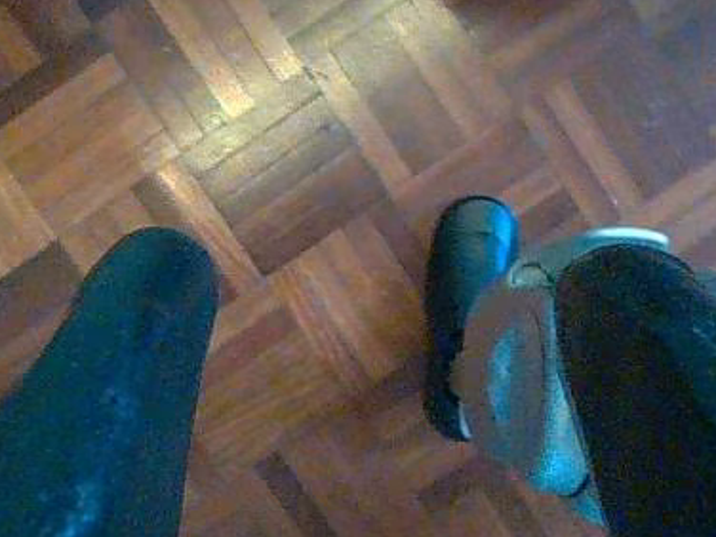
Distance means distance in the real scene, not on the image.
Tell me how far it is between the spot at x=661, y=421 and the spot at x=10, y=107. No need to be exact. Say it as you would aloud.
Answer: sixty-six centimetres
Checking: how far is the spot at x=103, y=19 from my camera right now? No need to be exact. Say it as you would aloud.
Answer: sixty-two centimetres
Find the distance between the spot at x=665, y=278 and the camera. No need to be exact. Say it as you would aloud.
Answer: nine centimetres
If I drew a straight line from the spot at x=665, y=278 to the spot at x=457, y=21, how long would it be? No need to be exact. Say it as you would aloud.
Answer: fifty-eight centimetres
When you look at this photo, can you tell me which of the two, the spot at x=661, y=421 or the spot at x=336, y=511, is positioned farther away from the camera that took it?
Answer: the spot at x=336, y=511
Depth reading at the spot at x=457, y=21? No need to be exact. Say it as you would aloud.
Answer: sixty-two centimetres
I want to know how far the spot at x=254, y=292 is from the spot at x=103, y=19. No need to be exact. Say it as you would aloud.
Answer: twenty-six centimetres
